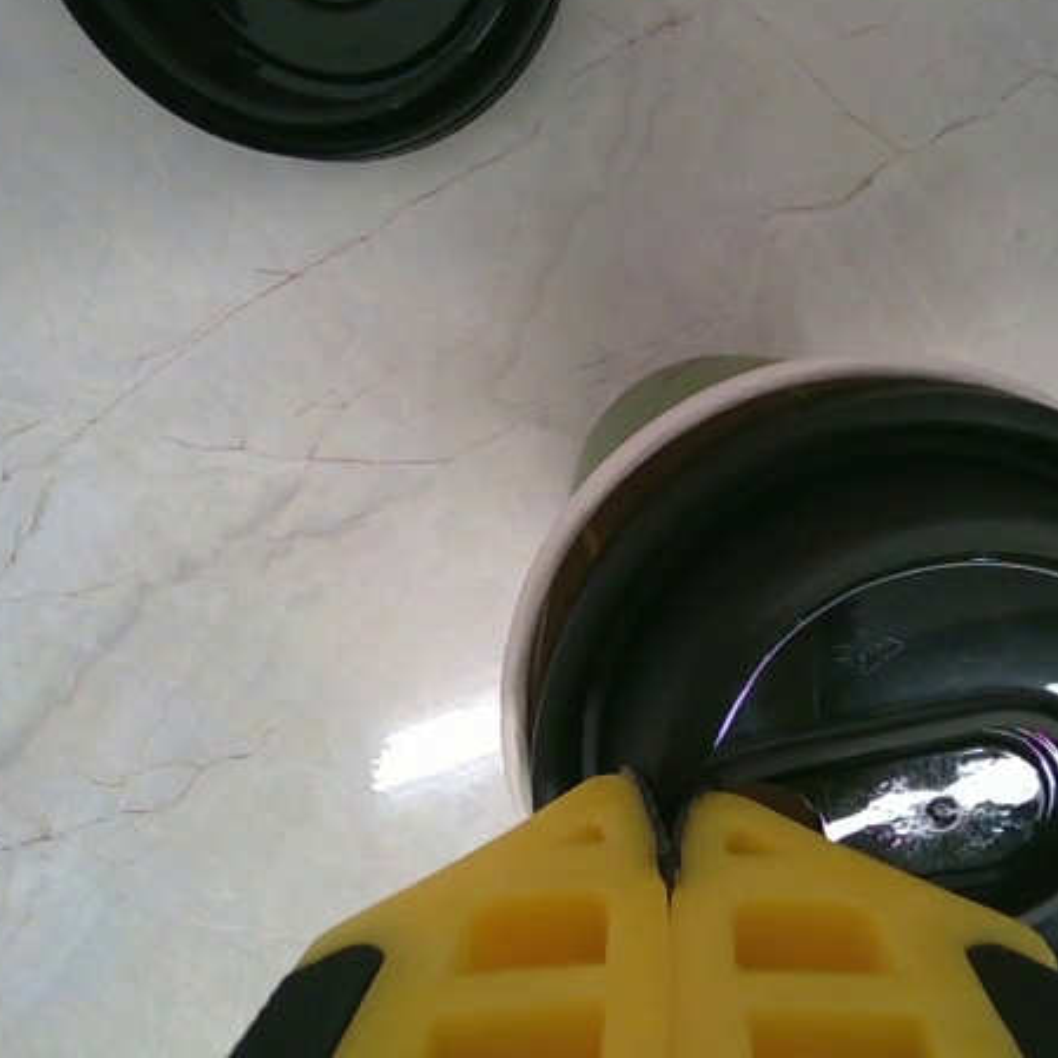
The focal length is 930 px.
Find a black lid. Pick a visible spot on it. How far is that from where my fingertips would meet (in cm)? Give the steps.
Where the fingertips would meet: at (675, 845), depth ≈ 9.3 cm
Black lid: at (316, 43), depth ≈ 17.2 cm
Forward = object depth - fingertip depth = 17.2 - 9.3 = 7.9 cm
Right of the fingertips ≈ -6.6 cm
Down from the fingertips ≈ -12.0 cm
Distance = sqrt(forward^2 + right^2 + down^2) = sqrt(7.9^2 + (-6.6)^2 + (-12.0)^2) = 15.8 cm
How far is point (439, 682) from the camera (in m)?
0.223
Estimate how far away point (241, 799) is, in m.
0.224
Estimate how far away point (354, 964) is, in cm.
6.1
